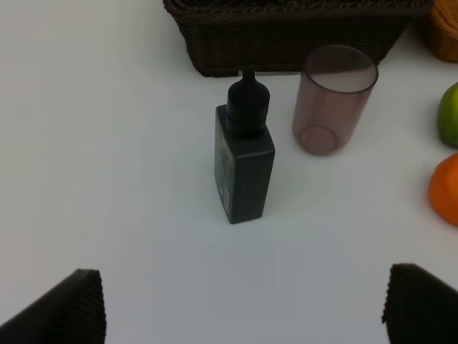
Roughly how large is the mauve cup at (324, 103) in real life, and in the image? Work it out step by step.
True size ~ 11.1 cm
Opposite edges: (304, 149), (351, 47)
Apparent size = sqrt((351 - 304)**2 + (149 - 47)**2) = 112 px
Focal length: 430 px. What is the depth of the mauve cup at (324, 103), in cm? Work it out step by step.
Distance = focal length * true size / apparent size = 430 * 11.1 / 112 = 42.6 cm
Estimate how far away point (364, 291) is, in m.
0.38
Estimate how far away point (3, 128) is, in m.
0.47
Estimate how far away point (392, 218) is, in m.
0.42
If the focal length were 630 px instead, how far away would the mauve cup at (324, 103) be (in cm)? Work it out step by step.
Distance = focal length * true size / apparent size = 630 * 11.1 / 112 = 62.4 cm
